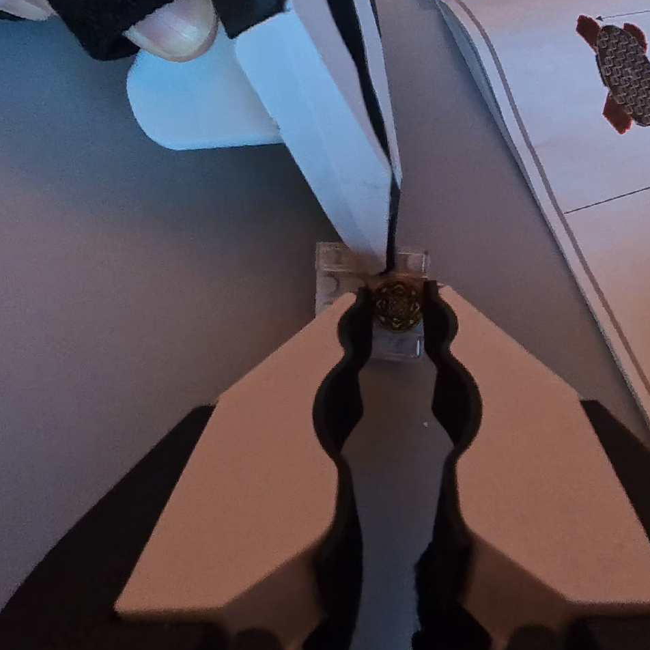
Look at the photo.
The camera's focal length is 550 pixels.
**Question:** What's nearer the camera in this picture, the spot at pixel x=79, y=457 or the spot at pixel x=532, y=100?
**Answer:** the spot at pixel x=79, y=457

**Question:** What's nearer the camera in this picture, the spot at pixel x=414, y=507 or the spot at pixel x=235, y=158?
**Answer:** the spot at pixel x=414, y=507

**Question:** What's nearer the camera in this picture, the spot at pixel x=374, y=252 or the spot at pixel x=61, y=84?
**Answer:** the spot at pixel x=374, y=252

